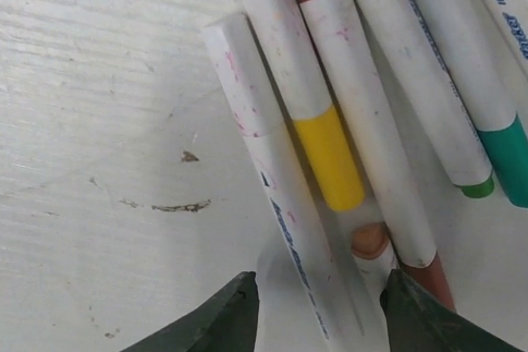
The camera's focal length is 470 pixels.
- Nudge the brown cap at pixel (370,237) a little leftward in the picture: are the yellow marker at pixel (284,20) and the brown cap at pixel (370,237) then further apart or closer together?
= closer together
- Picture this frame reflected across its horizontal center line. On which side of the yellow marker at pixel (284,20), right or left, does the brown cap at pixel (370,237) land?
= right
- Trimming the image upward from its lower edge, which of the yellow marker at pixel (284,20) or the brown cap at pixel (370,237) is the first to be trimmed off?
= the brown cap
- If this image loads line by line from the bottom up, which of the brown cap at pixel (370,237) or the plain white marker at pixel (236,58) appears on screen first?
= the brown cap
